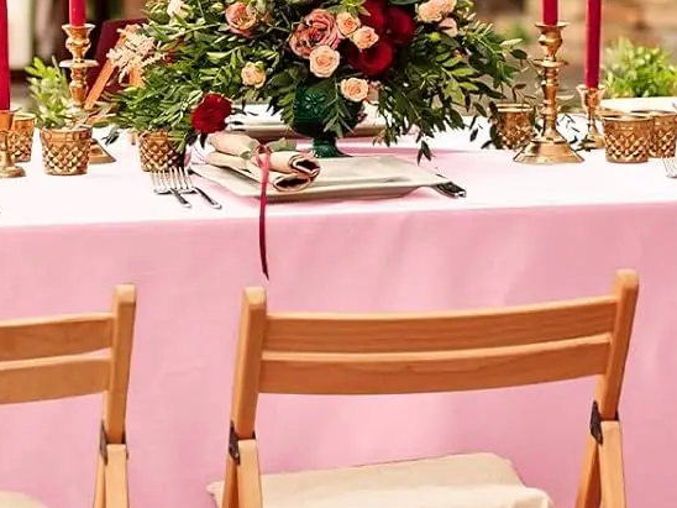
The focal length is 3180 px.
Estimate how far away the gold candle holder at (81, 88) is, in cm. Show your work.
Opposite edges: (74, 23), (99, 163)
Actual size: about 19.4 cm
Apparent size = sqrt((99 - 74)^2 + (163 - 23)^2) = 142 px
Depth = focal length * actual size / apparent size = 3180 * 19.4 / 142 = 434.5 cm
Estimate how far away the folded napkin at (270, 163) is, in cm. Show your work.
Opposite edges: (206, 146), (318, 176)
Actual size: about 14.5 cm
Apparent size = sqrt((318 - 206)^2 + (176 - 146)^2) = 116 px
Depth = focal length * actual size / apparent size = 3180 * 14.5 / 116 = 397.5 cm
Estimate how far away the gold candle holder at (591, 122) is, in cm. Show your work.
Opposite edges: (591, 87), (591, 150)
Actual size: about 8.7 cm
Apparent size = 150 - 87 = 63 px
Depth = focal length * actual size / apparent size = 3180 * 8.7 / 63 = 439.1 cm
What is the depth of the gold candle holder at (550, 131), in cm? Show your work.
Opposite edges: (539, 24), (556, 164)
Actual size: about 19.3 cm
Apparent size = sqrt((556 - 539)^2 + (164 - 24)^2) = 141 px
Depth = focal length * actual size / apparent size = 3180 * 19.3 / 141 = 435.3 cm
